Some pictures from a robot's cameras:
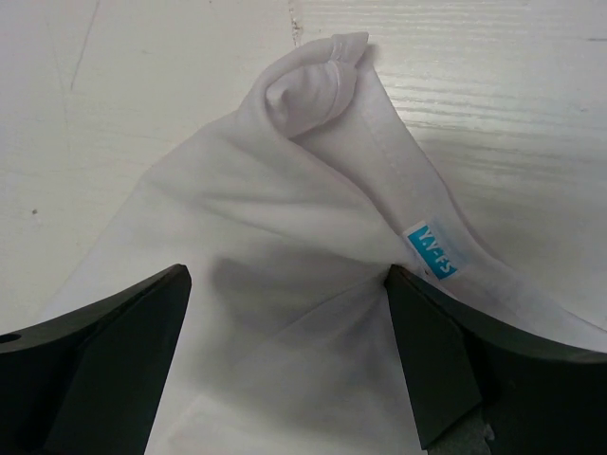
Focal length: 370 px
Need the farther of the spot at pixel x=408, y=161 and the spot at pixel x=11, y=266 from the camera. the spot at pixel x=11, y=266
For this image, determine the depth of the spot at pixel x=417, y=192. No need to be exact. 14 cm
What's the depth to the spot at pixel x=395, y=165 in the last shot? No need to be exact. 14 cm
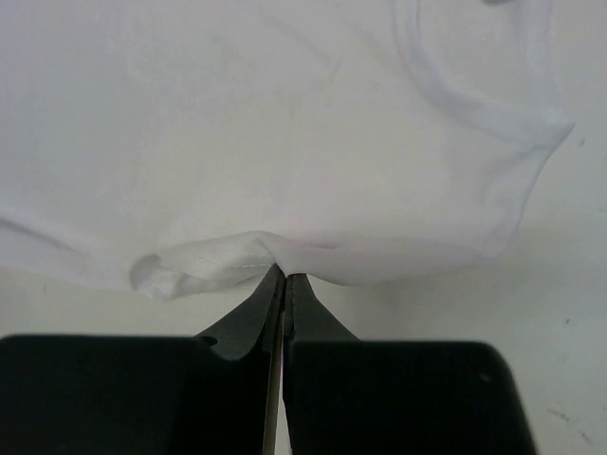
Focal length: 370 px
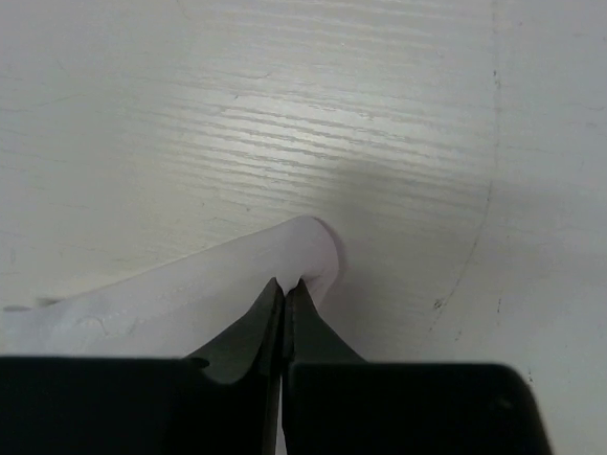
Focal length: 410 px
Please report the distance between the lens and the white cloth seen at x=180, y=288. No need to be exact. 17 cm
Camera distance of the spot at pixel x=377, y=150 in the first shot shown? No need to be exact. 14 cm
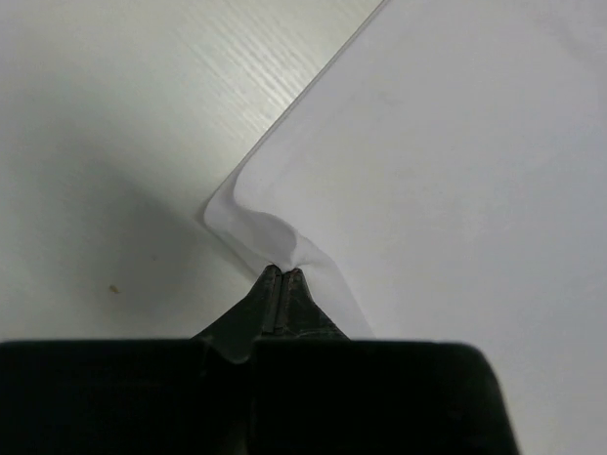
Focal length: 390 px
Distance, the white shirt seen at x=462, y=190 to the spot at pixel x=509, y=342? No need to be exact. 13 cm
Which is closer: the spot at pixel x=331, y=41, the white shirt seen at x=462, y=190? the spot at pixel x=331, y=41
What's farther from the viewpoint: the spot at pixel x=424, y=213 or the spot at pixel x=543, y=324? the spot at pixel x=543, y=324
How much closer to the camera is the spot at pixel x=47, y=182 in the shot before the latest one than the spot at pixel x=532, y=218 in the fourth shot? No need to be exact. 10 cm
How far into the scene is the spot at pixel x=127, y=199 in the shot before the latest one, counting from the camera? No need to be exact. 17 cm
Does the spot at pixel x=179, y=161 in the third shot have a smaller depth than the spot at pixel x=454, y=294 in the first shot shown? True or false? false
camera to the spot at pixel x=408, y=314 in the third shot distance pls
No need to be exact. 16 cm
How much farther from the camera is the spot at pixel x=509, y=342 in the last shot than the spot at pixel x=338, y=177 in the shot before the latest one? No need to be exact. 14 cm
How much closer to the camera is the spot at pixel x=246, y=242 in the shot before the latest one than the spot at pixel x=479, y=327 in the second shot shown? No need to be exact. 9 cm
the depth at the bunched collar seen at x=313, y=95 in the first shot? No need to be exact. 14 cm
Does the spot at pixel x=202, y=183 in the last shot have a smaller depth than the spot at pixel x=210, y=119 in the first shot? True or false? false
